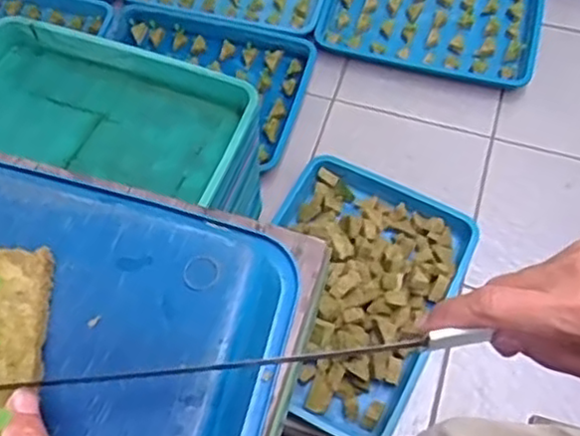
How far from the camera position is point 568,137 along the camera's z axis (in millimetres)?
1226

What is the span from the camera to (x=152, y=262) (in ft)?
1.210

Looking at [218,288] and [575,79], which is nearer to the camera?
[218,288]

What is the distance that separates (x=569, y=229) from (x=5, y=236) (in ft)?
3.333

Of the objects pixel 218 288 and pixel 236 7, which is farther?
pixel 236 7

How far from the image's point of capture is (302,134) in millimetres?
1256

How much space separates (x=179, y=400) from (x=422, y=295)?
790mm

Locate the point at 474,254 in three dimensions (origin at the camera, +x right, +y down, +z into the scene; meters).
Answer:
(0.299, 0.059, 1.129)

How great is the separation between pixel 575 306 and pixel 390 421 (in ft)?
2.507

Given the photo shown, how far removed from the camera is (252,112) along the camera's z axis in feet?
2.906

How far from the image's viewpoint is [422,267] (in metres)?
1.082

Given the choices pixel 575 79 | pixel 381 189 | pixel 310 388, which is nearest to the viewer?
pixel 310 388

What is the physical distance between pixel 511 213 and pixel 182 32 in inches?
27.60

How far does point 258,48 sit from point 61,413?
1053mm

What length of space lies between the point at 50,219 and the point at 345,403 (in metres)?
0.720

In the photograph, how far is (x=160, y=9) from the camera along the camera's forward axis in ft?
4.414

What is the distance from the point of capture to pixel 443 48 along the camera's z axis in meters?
1.311

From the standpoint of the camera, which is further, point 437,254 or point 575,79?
point 575,79

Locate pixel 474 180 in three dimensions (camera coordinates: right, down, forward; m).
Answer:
(0.325, -0.067, 1.221)

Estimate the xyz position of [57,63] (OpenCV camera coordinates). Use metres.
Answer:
(-0.336, -0.223, 0.969)

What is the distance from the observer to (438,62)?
1282 mm

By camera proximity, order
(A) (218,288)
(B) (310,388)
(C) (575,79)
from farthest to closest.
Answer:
(C) (575,79) > (B) (310,388) > (A) (218,288)

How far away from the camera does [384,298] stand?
1052 millimetres
